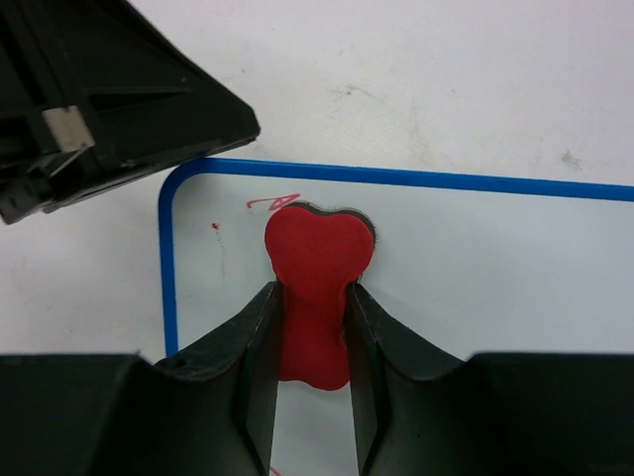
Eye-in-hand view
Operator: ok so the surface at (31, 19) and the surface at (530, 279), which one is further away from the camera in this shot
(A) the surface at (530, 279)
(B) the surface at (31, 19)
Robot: A
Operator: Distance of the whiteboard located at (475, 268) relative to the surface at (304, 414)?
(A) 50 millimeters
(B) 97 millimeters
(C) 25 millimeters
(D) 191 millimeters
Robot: B
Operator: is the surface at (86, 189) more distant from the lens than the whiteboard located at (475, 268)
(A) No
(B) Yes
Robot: A
